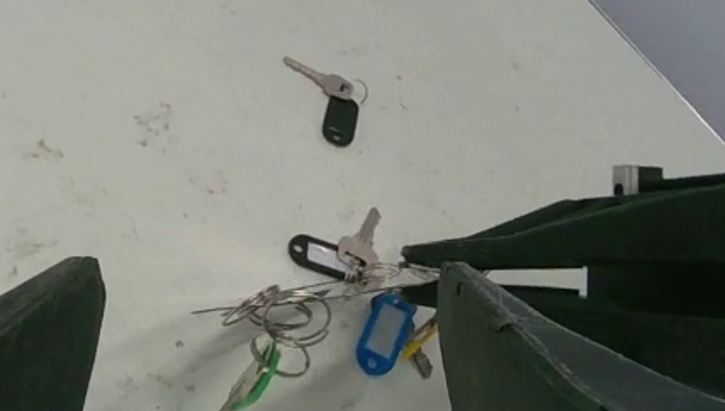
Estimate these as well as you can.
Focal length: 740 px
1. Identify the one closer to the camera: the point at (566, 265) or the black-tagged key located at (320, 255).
The point at (566, 265)
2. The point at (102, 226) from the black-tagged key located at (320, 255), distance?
12.3 cm
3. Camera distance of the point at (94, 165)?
38.8 cm
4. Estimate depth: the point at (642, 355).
23.0 cm
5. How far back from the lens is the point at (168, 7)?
48.4 cm
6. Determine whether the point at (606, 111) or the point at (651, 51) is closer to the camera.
The point at (606, 111)
